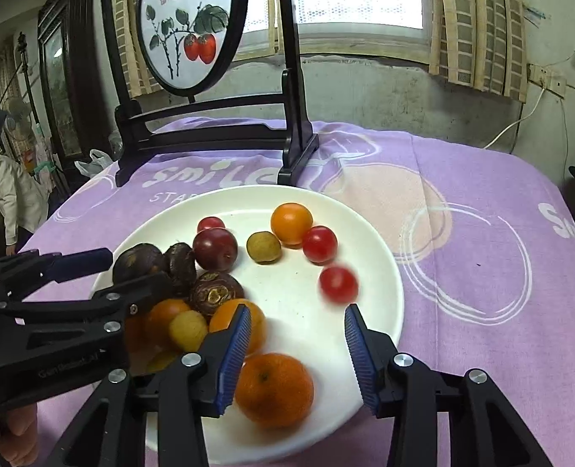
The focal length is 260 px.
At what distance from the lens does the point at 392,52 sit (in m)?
0.658

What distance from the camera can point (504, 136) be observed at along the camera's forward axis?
0.637 metres

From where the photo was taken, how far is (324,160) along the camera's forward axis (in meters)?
0.362

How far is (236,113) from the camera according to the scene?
0.994 metres

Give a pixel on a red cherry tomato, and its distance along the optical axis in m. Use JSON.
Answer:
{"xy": [338, 285], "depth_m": 0.173}

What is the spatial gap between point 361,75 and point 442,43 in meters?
0.318

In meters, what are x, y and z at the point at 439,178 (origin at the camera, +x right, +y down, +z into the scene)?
(0.192, -0.072, 0.285)

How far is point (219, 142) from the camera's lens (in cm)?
38.1

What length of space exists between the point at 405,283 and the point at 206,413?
6.95 inches

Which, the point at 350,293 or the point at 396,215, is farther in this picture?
the point at 396,215

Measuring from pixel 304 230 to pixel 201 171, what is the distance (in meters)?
0.231

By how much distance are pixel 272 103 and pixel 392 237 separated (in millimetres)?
227

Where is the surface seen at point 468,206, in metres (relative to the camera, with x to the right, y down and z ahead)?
(0.206, -0.034, 0.243)

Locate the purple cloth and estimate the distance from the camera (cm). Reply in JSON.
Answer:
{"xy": [486, 253], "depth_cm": 19.3}

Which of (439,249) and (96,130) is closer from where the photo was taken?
(439,249)

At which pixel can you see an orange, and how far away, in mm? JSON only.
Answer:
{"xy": [274, 390], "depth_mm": 111}

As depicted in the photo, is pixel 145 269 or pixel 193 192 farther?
pixel 193 192

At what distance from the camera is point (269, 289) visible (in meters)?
0.205

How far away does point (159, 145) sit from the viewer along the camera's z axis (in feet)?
1.393

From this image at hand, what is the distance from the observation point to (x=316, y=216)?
0.244 m
